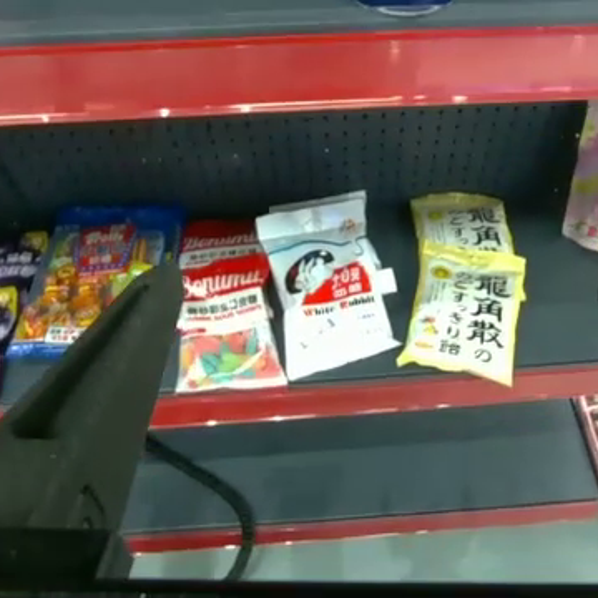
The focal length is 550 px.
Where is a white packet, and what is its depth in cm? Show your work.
Pixel: (339, 331)
Opposite edges: (279, 297), (376, 274)
Size in pixels = sqrt((376 - 279)^2 + (297 - 274)^2) = 100 px
Real size: about 12.3 cm
Distance from the camera = focal length * real size / size in pixels = 550 * 12.3 / 100 = 67.7 cm
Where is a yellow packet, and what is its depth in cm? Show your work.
Pixel: (472, 281)
Opposite edges: (414, 302), (515, 321)
Size in pixels = sqrt((515 - 414)^2 + (321 - 302)^2) = 103 px
Real size: about 12.4 cm
Distance from the camera = focal length * real size / size in pixels = 550 * 12.4 / 103 = 66.2 cm
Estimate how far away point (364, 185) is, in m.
0.79
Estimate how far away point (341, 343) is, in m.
0.65
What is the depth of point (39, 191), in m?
0.74
